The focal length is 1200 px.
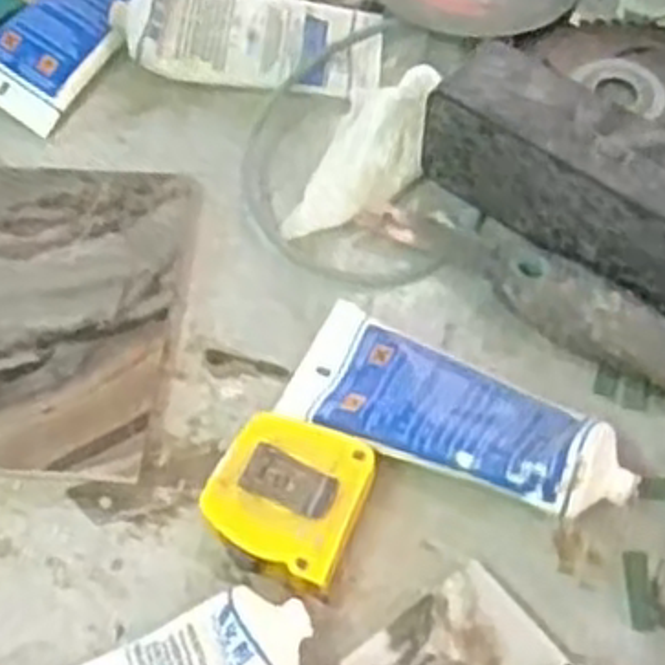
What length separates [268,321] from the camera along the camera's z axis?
19.89 inches

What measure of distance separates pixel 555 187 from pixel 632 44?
0.14 metres

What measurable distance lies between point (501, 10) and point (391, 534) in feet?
0.90

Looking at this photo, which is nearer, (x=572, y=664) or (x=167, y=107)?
(x=572, y=664)

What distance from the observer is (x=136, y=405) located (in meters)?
0.48

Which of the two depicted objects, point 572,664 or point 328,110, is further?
point 328,110

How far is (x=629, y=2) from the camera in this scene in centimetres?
59.7

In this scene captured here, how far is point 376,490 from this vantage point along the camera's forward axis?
1.523 feet

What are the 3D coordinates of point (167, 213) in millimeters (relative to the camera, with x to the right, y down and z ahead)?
(-73, -53, 528)

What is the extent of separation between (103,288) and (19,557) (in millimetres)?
118

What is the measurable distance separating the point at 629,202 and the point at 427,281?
93mm

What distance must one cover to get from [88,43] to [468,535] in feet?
0.97

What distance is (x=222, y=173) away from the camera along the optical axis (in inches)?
21.43

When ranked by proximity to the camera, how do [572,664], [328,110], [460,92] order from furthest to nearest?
[328,110]
[460,92]
[572,664]

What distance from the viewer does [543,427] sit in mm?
447

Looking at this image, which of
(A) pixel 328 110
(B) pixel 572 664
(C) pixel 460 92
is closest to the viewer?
(B) pixel 572 664

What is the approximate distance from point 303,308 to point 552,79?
0.457 feet

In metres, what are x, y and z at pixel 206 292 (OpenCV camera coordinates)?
(-0.054, -0.017, 0.510)

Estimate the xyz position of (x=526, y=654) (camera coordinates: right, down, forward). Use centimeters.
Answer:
(6.5, 10.9, 41.6)

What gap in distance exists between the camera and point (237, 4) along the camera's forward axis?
56.5 centimetres

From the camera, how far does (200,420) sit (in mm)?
479

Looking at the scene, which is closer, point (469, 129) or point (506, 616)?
point (506, 616)

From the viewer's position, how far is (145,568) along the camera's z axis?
0.45 m
